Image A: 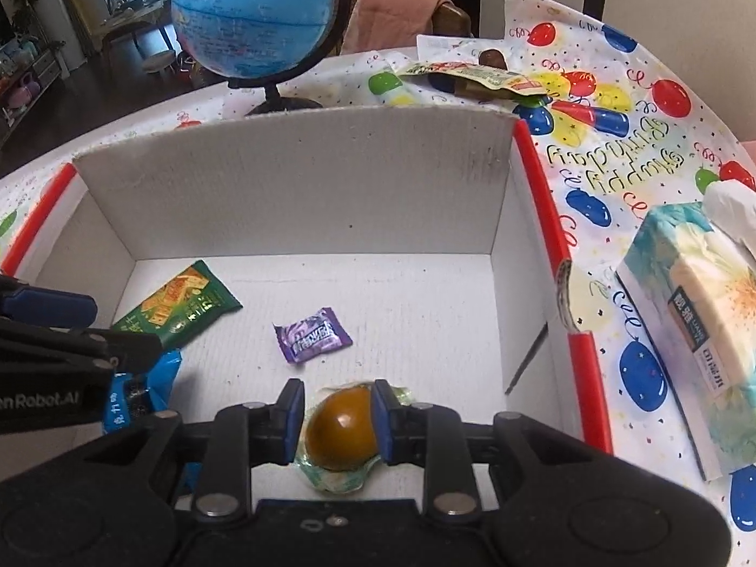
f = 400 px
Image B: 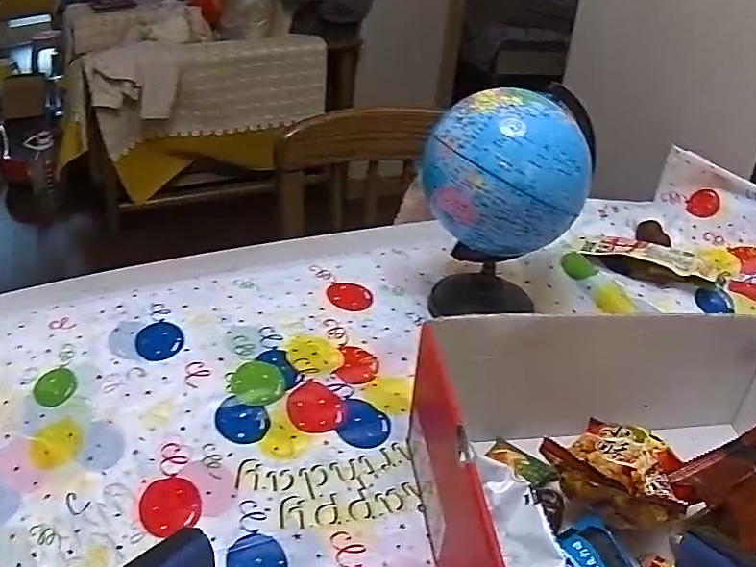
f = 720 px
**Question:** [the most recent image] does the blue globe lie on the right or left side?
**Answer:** Right.

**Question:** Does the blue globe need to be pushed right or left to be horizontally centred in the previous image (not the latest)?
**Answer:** Right.

